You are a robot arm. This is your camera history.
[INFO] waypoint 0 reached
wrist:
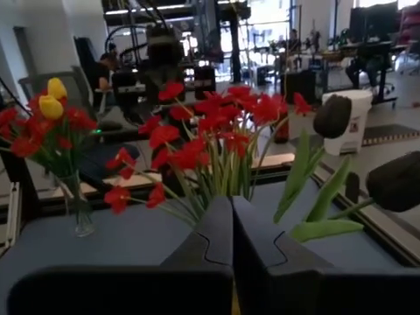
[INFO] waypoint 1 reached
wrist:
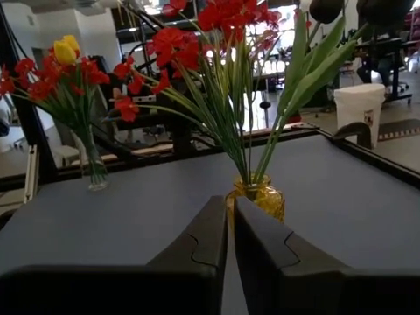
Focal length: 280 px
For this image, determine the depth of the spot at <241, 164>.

0.34 m.

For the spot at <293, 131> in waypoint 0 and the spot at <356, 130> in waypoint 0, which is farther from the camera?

The spot at <293, 131> in waypoint 0.

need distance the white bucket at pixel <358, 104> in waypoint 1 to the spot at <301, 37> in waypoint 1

2.77 m.

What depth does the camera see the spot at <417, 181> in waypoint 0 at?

0.18 m.

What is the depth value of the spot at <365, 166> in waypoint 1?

0.56 m.

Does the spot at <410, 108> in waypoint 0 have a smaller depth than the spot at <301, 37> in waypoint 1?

No.

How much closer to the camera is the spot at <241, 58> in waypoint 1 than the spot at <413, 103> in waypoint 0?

3.83 m.

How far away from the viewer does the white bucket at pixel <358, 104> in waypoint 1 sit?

2.72 m.

